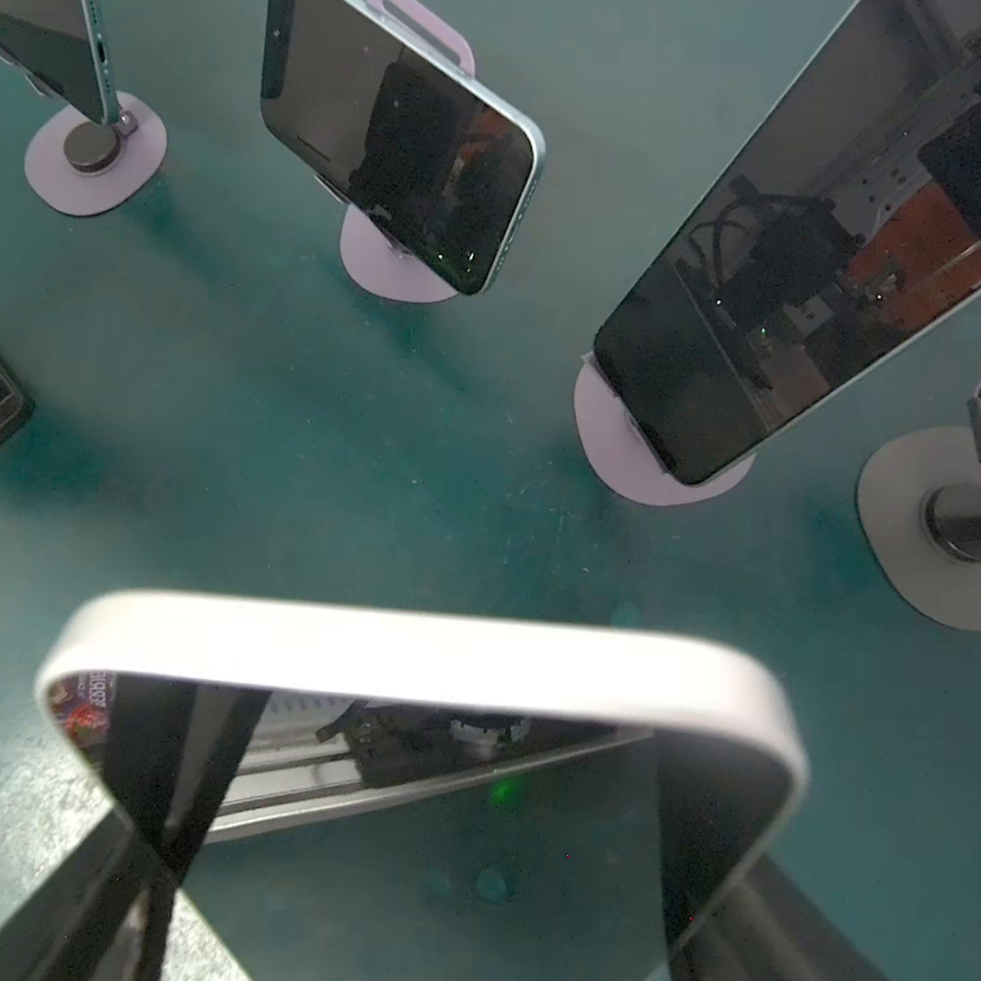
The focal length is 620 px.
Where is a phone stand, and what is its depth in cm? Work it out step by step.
Position in the image: (86, 164)
Edges: (41, 197), (151, 108)
Size in the image = sqrt((151 - 41)**2 + (197 - 108)**2) = 141 px
True size ~ 8.4 cm
Depth = focal length * true size / size in the image = 620 * 8.4 / 141 = 36.9 cm
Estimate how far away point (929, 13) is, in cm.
14.2
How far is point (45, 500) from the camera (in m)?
0.312
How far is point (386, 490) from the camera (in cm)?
30.0
